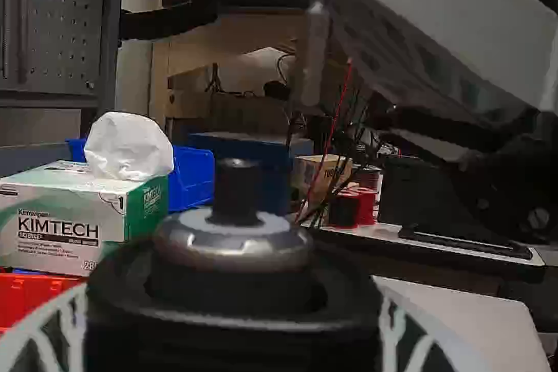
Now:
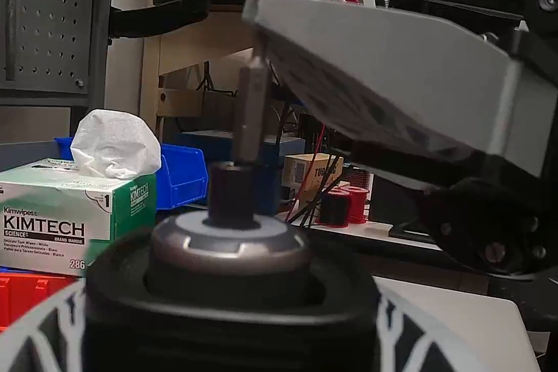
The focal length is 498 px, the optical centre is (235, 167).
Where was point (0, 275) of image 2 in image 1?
[15, 276]
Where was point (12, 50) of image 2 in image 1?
[24, 53]
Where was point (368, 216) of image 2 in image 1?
[377, 217]
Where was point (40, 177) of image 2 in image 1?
[54, 179]
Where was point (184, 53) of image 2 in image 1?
[193, 55]
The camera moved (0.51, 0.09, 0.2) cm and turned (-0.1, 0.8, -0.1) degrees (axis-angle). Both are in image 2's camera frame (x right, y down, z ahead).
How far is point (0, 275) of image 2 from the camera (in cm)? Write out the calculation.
Same point in image 1: (15, 276)
Lens distortion: too large to triangulate
Estimated depth ~ 39.6 cm
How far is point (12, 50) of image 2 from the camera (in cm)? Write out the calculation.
Same point in image 1: (24, 53)
Lens distortion: too large to triangulate
Estimated depth ~ 58.3 cm
